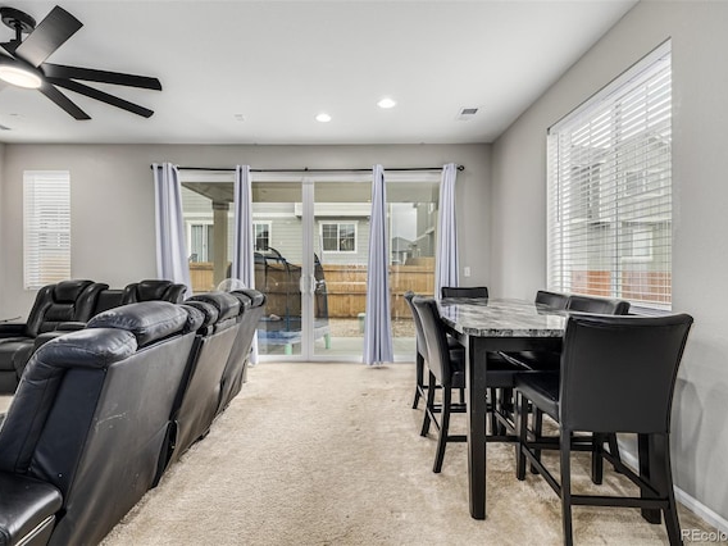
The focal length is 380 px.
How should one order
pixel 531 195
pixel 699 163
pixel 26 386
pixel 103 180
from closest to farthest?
1. pixel 26 386
2. pixel 699 163
3. pixel 531 195
4. pixel 103 180

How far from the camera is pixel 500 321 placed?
6.14 feet

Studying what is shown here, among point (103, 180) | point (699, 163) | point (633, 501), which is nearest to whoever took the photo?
point (633, 501)

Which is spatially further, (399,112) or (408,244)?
(408,244)

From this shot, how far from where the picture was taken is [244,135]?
4302 millimetres

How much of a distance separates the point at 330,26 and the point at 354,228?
2.57 metres

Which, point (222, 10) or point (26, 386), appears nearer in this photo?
point (26, 386)

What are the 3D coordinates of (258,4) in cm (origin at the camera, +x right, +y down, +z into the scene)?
(-62, -156, 217)

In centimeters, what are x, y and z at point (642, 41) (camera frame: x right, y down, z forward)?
(159, -132, 220)

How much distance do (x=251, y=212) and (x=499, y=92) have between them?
9.81 ft

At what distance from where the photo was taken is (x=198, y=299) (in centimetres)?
197

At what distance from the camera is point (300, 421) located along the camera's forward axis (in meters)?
2.86

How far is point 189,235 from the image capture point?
4709 millimetres

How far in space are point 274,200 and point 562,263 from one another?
10.8 feet

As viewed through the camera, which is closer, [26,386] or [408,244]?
[26,386]

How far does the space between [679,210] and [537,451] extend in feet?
4.77

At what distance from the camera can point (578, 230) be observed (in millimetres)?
2918

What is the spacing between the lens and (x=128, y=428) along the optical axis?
136 centimetres

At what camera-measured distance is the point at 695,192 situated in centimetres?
185

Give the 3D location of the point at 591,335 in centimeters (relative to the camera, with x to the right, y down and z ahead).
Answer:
(85, 23, 144)

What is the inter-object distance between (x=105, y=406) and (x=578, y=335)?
1650 millimetres

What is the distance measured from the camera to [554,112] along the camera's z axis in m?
3.17

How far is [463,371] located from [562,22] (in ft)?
7.27
